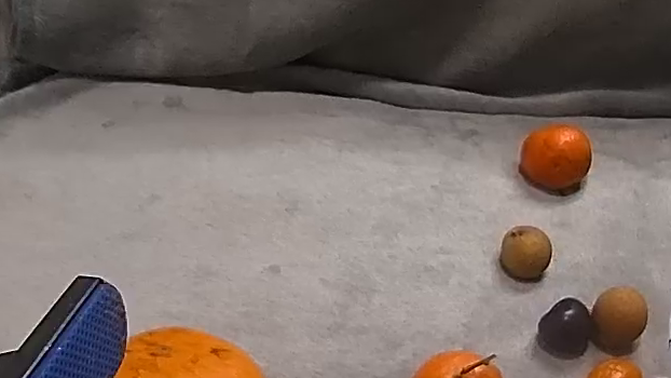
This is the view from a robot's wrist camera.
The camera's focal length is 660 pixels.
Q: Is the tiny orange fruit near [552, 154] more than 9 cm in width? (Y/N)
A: N
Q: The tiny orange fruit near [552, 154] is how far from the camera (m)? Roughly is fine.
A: ~0.36 m
